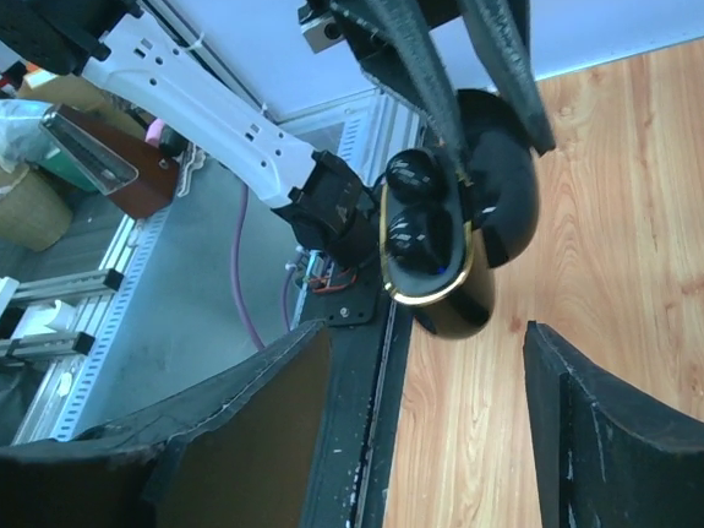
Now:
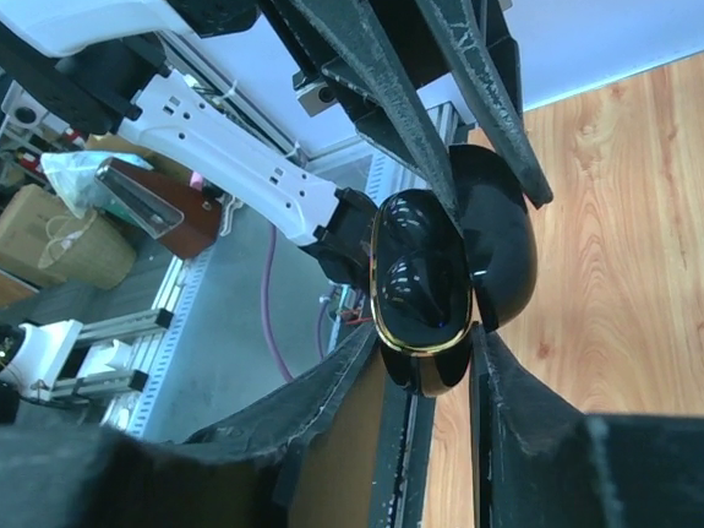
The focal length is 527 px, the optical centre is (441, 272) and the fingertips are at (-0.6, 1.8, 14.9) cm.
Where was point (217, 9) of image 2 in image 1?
out of view
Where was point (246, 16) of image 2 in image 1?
out of view
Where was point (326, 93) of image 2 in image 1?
[332, 29]
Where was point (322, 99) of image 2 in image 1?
[328, 36]
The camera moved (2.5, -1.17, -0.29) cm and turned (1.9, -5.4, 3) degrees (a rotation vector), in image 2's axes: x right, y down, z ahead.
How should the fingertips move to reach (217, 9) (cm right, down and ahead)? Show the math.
In image 1: out of view, so can't triangulate
Depth ≈ 25.4 cm
Right of the camera ≈ -10.9 cm
Down from the camera ≈ -12.8 cm
From the fingertips = (right, down, depth) - fingertips = (-10.9, -12.8, 25.4) - (-0.6, 1.8, 14.9) = (-10.3, -14.6, 10.5) cm
Would the fingertips close on that exact spot? no
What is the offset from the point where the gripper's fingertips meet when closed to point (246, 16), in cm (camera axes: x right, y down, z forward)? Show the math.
In image 1: out of view, so can't triangulate
Depth ≈ 25.6 cm
Right of the camera ≈ -9.6 cm
Down from the camera ≈ -12.6 cm
From the fingertips = (right, down, depth) - fingertips = (-9.6, -12.6, 25.6) - (-0.6, 1.8, 14.9) = (-9.0, -14.4, 10.7) cm
Would the fingertips close on that exact spot? no
